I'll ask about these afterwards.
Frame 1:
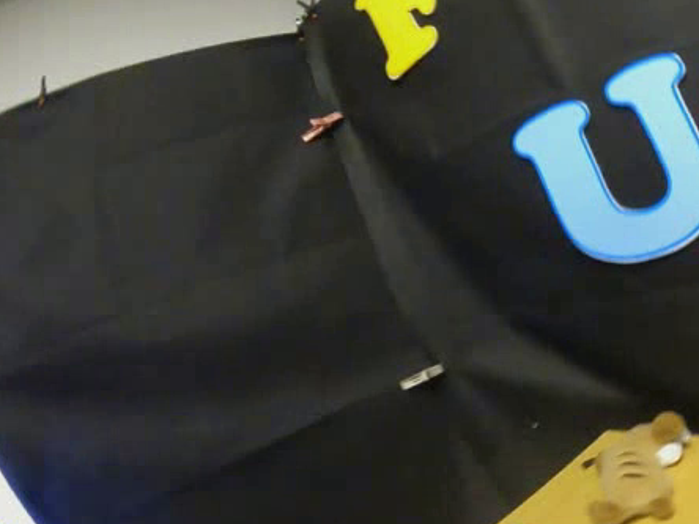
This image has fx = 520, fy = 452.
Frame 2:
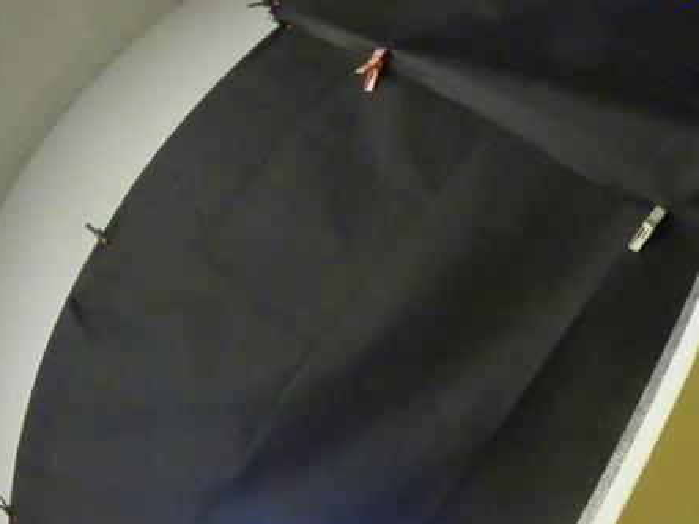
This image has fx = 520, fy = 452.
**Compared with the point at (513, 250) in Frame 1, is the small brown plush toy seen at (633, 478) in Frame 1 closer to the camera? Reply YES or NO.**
YES

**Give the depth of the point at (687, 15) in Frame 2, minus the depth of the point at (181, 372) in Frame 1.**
-55 cm

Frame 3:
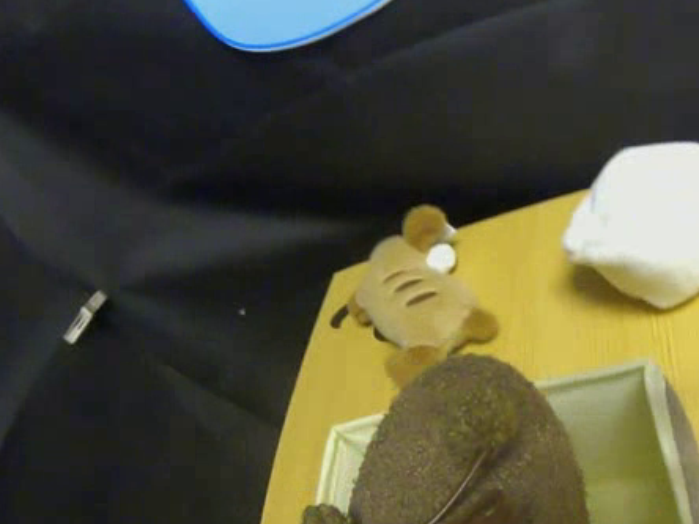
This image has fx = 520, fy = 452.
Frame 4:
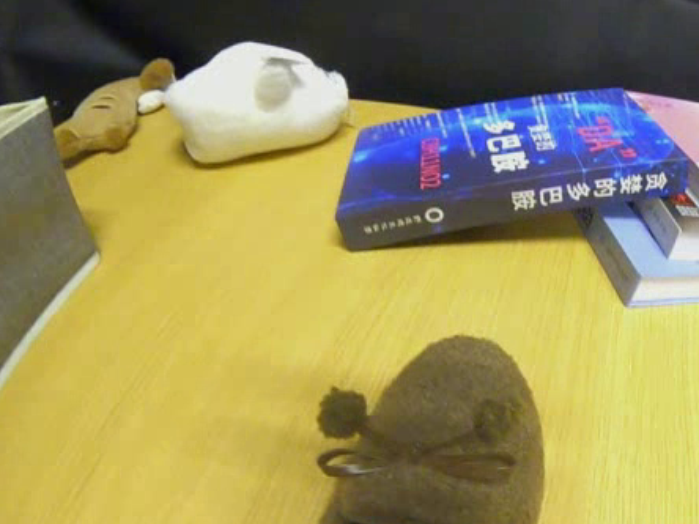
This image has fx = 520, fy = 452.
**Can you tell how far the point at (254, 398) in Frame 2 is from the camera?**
107 cm

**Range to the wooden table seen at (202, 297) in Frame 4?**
39 cm

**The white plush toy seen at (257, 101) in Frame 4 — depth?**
49 cm

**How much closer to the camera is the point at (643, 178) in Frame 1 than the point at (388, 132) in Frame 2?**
49 cm

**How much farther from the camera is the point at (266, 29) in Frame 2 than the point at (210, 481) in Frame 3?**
61 cm

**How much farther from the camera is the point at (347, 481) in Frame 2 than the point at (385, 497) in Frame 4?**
76 cm

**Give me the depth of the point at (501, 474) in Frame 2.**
84 cm

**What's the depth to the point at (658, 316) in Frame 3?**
38 cm

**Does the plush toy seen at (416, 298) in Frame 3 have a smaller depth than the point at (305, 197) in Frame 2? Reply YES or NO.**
YES

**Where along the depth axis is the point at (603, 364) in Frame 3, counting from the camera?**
38 cm

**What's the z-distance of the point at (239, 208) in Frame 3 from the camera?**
82 cm

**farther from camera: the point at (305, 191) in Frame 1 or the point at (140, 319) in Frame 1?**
the point at (305, 191) in Frame 1

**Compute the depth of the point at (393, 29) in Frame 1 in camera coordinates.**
110 cm

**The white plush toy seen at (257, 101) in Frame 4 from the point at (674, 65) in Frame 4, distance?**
53 cm

